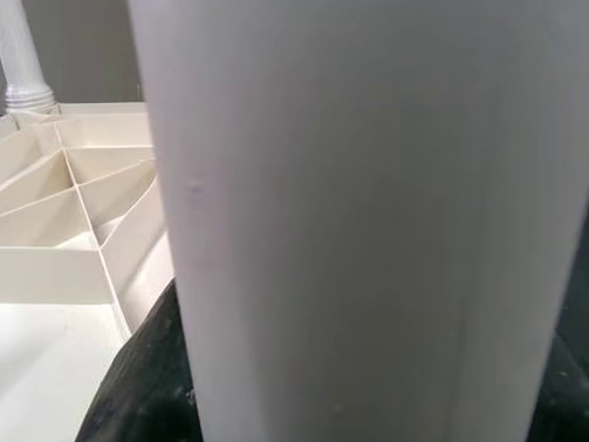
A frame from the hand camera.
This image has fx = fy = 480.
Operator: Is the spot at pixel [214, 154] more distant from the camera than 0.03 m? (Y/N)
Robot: Y
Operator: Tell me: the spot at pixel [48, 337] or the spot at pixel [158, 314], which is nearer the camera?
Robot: spot at pixel [158, 314]
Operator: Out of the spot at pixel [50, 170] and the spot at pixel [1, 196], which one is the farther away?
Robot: spot at pixel [50, 170]
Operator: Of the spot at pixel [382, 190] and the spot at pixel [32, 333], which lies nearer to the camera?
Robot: spot at pixel [382, 190]
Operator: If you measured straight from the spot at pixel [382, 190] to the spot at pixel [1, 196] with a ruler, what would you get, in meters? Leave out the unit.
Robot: 0.368
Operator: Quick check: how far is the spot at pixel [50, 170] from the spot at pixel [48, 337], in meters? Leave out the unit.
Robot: 0.217
